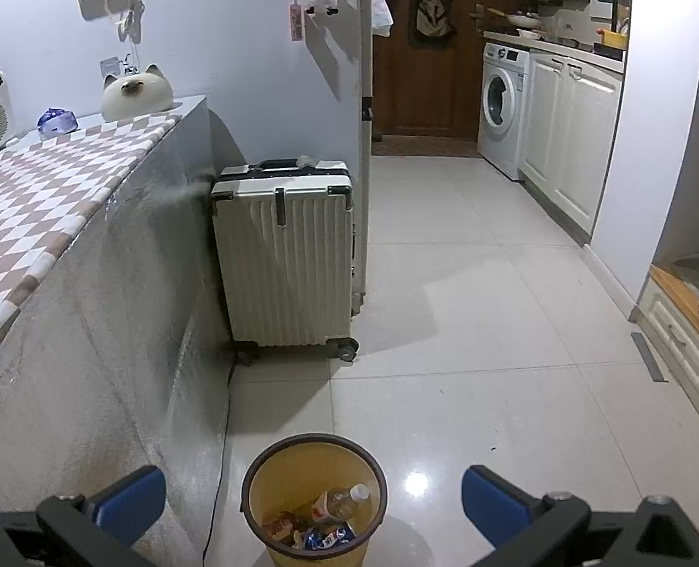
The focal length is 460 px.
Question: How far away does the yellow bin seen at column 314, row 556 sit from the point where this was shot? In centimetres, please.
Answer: Around 62.4 centimetres.

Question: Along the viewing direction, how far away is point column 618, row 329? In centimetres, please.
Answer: That's 154.8 centimetres.

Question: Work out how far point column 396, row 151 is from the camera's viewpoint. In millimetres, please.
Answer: I'd say 3178 millimetres.

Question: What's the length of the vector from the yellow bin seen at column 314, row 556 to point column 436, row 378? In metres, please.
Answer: roughly 0.786 metres

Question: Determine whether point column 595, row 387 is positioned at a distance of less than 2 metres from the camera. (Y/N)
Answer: Y

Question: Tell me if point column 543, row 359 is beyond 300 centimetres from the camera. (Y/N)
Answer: N

